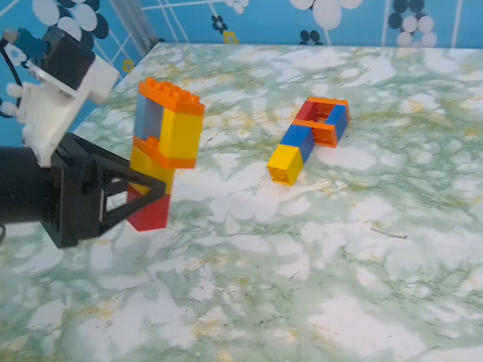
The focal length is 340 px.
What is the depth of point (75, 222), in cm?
27.3
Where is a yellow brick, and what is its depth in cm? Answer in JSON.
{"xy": [288, 159], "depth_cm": 45.3}
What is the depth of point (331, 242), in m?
0.41
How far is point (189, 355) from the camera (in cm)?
36.6
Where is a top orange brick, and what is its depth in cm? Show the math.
Position in the image: (181, 101)
Opposite edges: (141, 83), (204, 113)
Size in pixels = sqrt((204 - 141)^2 + (113 - 83)^2) = 70 px
Real size ≈ 6.5 cm
Distance from the camera = focal length * real size / size in pixels = 340 * 6.5 / 70 = 31.6 cm
